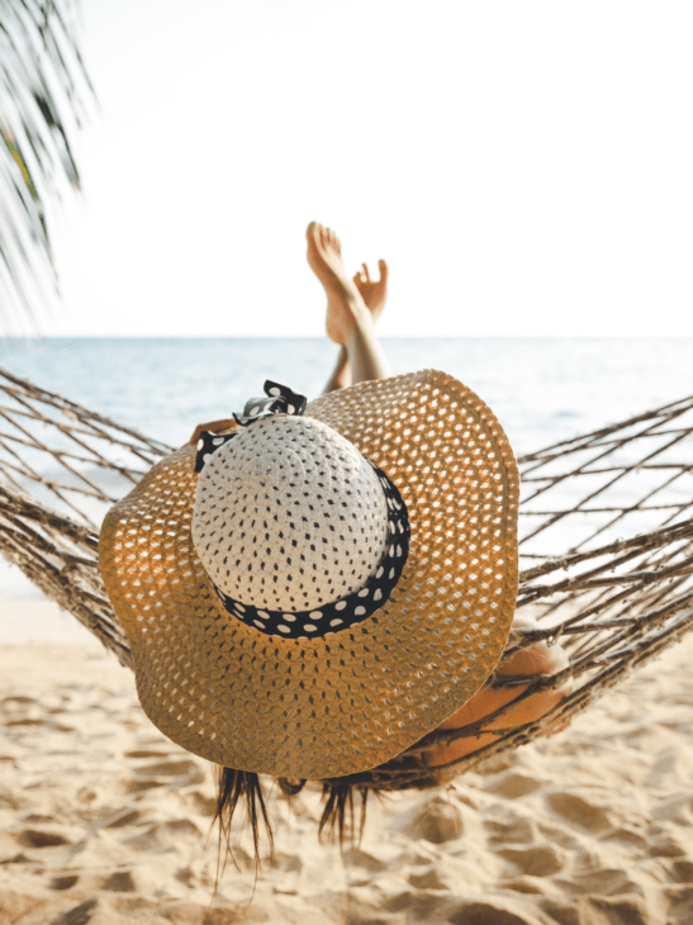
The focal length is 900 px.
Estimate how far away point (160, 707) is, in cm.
87.2
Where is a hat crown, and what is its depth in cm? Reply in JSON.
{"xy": [289, 515], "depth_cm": 78.7}
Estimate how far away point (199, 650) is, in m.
0.89
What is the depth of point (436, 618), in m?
0.87
